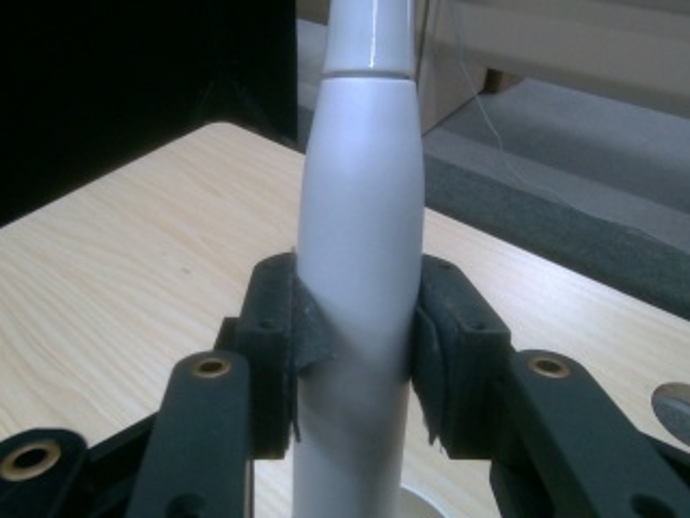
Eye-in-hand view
- Of the two, the spot at pixel (x=682, y=322) and the spot at pixel (x=440, y=292), which is closest to the camera?
- The spot at pixel (x=440, y=292).
- What's the camera's distance to the spot at pixel (x=22, y=344), in metres? Round it.
- 0.33m.
- Say which is more distant from the camera: the spot at pixel (x=363, y=115) or the spot at pixel (x=14, y=296).
- The spot at pixel (x=14, y=296).
- i need the depth for the spot at pixel (x=348, y=201)
In metres, please. Round it.
- 0.08m.
- Please tell me the depth of the spot at pixel (x=680, y=434) as seen from the camera. In metres, please. Round it.
- 0.33m.
- how far is it the spot at pixel (x=348, y=201) to the spot at pixel (x=682, y=322)
In metres, please. Round it.
- 0.41m.
